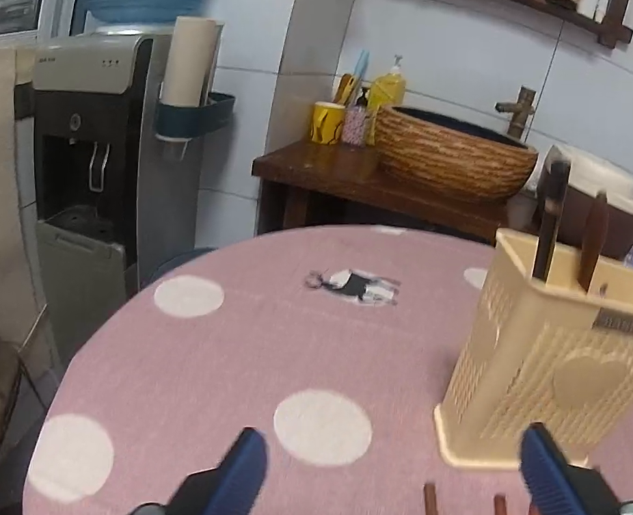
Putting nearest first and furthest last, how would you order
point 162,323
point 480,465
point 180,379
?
point 480,465
point 180,379
point 162,323

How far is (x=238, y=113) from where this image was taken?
3.000 feet

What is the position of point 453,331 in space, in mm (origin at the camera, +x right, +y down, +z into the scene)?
(141, 75, 413)

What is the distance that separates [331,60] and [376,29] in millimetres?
166

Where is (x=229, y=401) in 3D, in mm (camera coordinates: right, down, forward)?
(-67, 103, 292)

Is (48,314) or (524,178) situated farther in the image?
(48,314)

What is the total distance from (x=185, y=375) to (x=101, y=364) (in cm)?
7.5

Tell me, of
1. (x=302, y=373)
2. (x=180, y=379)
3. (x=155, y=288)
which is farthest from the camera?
(x=155, y=288)

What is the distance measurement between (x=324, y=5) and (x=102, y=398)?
3.239ft

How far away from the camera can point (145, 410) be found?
10.72 inches

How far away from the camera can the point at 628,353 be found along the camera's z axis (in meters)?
0.20

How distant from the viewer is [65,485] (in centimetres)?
20.4

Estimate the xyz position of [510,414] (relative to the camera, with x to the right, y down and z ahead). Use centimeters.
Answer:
(12.2, 9.9, 23.3)

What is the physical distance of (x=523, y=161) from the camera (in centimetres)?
78.7

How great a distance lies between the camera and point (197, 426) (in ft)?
0.88

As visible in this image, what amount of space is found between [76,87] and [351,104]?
0.70 metres

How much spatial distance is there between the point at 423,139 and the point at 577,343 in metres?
0.66

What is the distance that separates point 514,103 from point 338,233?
0.82 metres

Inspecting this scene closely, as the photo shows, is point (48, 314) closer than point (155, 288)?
No

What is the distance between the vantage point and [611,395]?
218 millimetres

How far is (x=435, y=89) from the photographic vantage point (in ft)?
3.68

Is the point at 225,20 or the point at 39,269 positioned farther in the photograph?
the point at 39,269

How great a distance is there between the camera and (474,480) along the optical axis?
0.816 ft
